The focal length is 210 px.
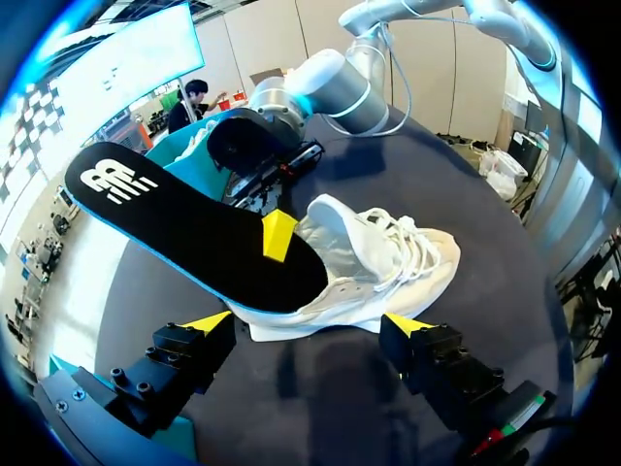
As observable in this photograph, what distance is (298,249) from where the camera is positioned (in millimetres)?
195

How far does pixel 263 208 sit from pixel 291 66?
2.223 meters

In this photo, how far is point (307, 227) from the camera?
0.208 m

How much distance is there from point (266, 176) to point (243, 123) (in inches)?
2.38

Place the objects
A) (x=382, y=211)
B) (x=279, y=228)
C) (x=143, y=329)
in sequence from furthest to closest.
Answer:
(x=143, y=329) → (x=382, y=211) → (x=279, y=228)

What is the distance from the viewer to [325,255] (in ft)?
0.723

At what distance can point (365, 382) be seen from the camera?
18.1 cm

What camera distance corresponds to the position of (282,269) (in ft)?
0.563

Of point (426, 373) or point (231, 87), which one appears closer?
point (426, 373)

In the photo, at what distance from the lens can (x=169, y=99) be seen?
4242 millimetres

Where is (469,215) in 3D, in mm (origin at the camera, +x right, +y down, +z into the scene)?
(305, -43, 300)

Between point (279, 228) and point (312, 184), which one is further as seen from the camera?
point (312, 184)

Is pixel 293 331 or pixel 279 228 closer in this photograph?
pixel 279 228

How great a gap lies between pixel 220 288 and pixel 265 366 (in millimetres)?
149

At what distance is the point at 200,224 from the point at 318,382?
202mm

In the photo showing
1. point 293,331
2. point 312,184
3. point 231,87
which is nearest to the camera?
point 293,331

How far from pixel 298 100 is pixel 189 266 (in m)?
0.302

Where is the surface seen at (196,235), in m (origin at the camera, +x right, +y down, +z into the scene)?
(-0.075, -0.002, 0.123)

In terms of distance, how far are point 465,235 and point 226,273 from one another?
0.354 meters

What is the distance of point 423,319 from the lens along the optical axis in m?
0.213

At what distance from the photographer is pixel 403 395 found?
160 mm

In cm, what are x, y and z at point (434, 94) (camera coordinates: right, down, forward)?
(138.6, -157.8, 152.4)

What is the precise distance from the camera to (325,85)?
0.267 m
